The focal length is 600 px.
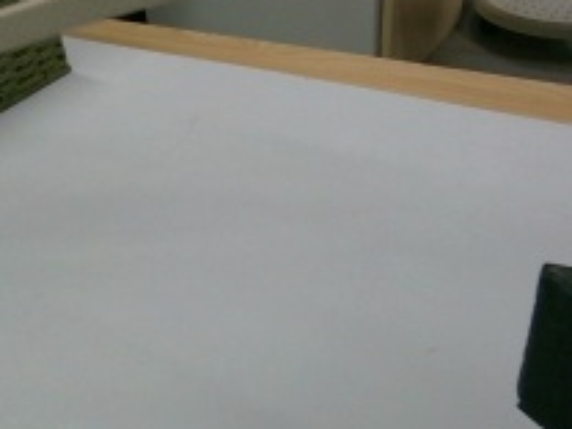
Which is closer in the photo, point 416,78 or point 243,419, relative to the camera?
point 243,419

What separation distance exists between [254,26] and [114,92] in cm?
126.8

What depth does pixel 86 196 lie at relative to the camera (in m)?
0.395

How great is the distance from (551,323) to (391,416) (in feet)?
0.577

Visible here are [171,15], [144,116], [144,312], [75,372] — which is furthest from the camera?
[171,15]

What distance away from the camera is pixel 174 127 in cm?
45.9

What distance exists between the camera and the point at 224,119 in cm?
46.4

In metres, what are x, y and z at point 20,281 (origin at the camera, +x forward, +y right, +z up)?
(0.330, -0.156, -0.039)

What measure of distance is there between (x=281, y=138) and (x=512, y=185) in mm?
152

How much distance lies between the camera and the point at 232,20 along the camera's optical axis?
1.728m

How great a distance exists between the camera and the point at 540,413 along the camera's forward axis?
98 millimetres

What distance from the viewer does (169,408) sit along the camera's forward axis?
10.25 inches

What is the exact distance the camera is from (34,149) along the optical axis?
448 millimetres

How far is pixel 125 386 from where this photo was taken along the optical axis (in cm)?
27.0

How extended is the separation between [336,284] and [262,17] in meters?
1.490

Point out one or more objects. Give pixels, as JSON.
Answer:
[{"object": "hanger", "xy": [17, 34]}]

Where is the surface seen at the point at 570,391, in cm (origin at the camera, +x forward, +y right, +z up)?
(9.2, 4.0, -2.6)
